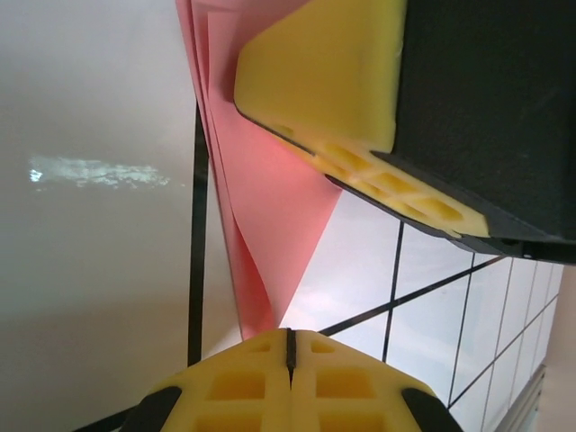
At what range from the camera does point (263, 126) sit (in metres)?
0.088

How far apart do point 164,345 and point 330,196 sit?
67 millimetres

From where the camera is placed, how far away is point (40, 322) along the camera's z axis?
0.067 meters

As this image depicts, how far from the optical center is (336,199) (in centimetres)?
12.1

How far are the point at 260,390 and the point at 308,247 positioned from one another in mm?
53

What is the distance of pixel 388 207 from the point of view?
106mm

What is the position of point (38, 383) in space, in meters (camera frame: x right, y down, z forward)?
(-0.048, 0.032, 0.068)

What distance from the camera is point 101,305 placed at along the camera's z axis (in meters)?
0.074

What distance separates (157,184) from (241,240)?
2.8 centimetres

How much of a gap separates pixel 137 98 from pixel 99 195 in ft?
0.069

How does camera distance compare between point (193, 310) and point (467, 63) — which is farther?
point (193, 310)

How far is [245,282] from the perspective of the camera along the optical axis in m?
0.100

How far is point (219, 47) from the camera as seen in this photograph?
0.271 feet

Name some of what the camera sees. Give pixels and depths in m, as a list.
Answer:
- paper [270, 207]: 0.102 m

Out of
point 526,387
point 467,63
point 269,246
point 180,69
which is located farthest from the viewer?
point 526,387

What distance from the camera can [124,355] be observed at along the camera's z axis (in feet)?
0.261

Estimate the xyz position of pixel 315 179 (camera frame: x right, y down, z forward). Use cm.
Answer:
(0.9, -1.2, 11.3)

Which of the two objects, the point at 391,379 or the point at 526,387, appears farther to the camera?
the point at 526,387
